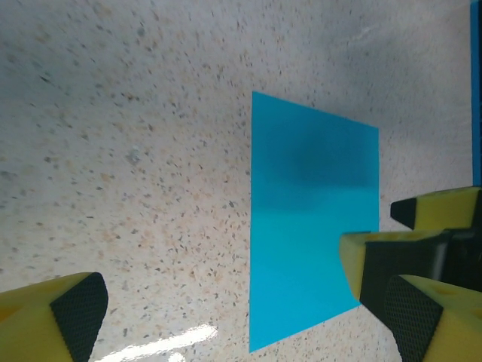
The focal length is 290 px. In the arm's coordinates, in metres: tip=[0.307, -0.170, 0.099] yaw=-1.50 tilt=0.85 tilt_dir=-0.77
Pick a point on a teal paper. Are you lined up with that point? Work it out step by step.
Teal paper: pixel (315, 161)
Going straight down, the gripper lands at: (140, 248)
Gap right in the picture ≈ 0.154 m
Gap up in the picture ≈ 0.060 m
Picture right, in the arm's axes = (cos(yaw), sin(yaw)) = (cos(-1.50), sin(-1.50)) = (0.071, -0.997)
Picture up, in the arm's axes = (-sin(yaw), cos(yaw)) = (0.997, 0.071)
Move = gap right × picture right + gap up × picture up = 0.154 × (0.071, -0.997) + 0.060 × (0.997, 0.071) = (0.071, -0.149) m
Goal = tip + move = (0.307, -0.170) + (0.071, -0.149) = (0.378, -0.319) m
Distance to move = √(0.071² + (-0.149)²) = 0.165 m
Lined up (within 0.02 m)? 0.165 ≥ 0.02, so no
